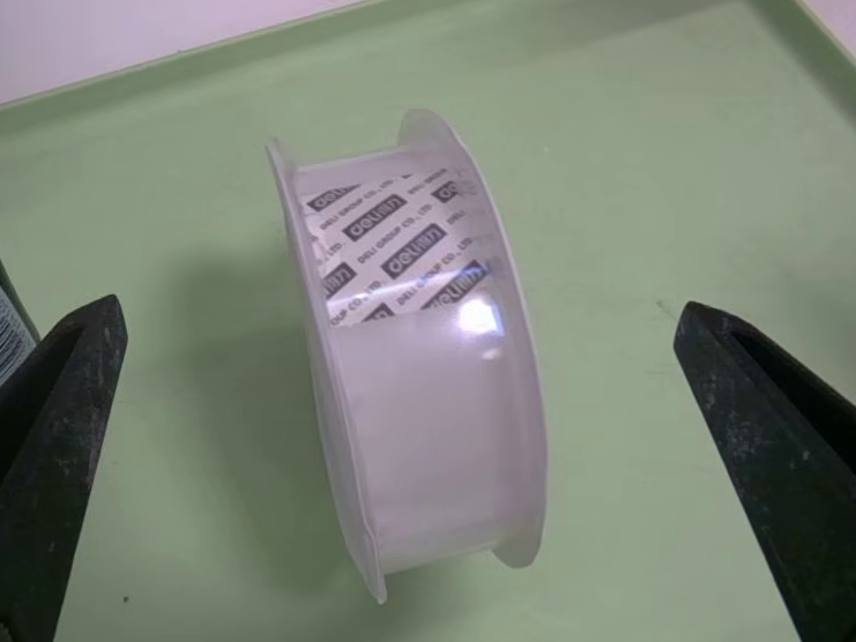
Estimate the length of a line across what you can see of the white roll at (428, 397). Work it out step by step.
Real size: about 7.9 cm
Endpoints: (377, 151), (461, 554)
Size in pixels = sqrt((461 - 377)^2 + (554 - 151)^2) = 412 px
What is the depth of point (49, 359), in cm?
10.3
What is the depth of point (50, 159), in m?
0.269
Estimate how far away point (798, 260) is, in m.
0.242
